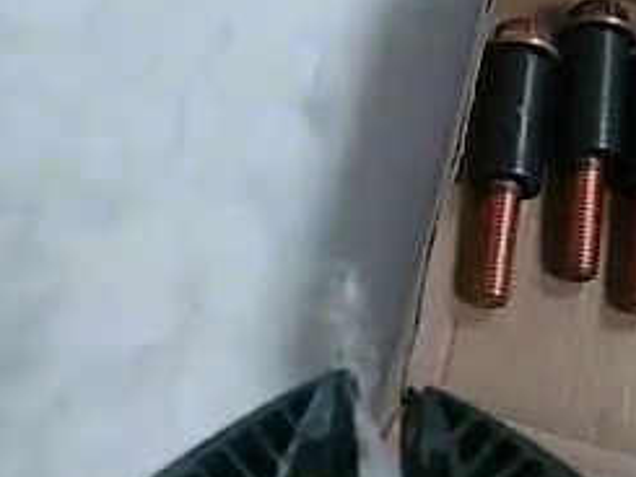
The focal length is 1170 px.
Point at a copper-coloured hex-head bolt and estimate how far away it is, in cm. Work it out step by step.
Location: (520, 63)
Opposite edges: (487, 307), (523, 19)
Span in pixels = sqrt((523 - 487)**2 + (307 - 19)**2) = 290 px
Real span ~ 7.5 cm
Distance = focal length * real span / span in pixels = 1170 * 7.5 / 290 = 30.3 cm
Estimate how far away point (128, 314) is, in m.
0.271
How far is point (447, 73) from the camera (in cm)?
31.1
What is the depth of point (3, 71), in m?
0.291
